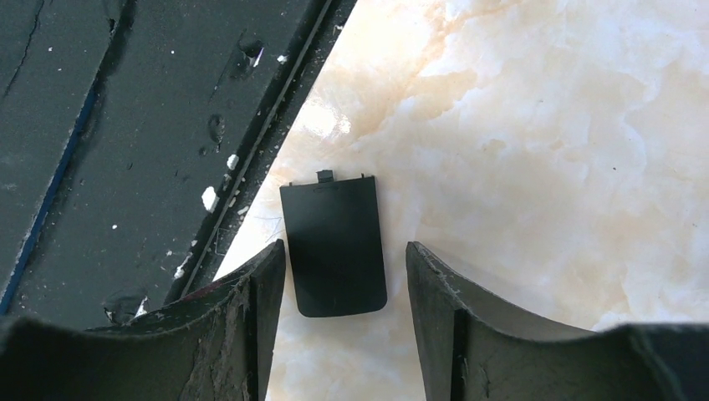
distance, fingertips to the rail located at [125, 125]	10.1 cm
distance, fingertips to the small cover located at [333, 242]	0.6 cm
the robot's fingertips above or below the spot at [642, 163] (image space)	below
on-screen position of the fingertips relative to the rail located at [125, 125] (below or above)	below
